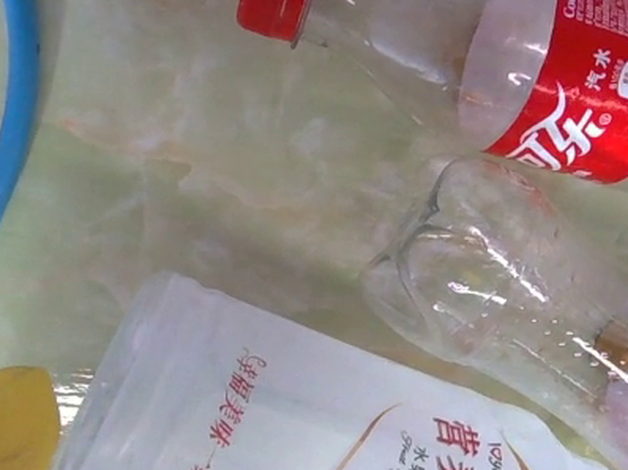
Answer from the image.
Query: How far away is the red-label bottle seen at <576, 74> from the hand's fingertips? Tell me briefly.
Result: 0.108m in a straight line.
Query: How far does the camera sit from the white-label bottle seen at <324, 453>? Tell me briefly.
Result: I'd say 0.161m.
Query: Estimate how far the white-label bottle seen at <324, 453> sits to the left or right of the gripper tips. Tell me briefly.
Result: 0.010m to the left, more or less.
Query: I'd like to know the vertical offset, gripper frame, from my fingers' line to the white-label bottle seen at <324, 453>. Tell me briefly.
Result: Go 0.071m down.
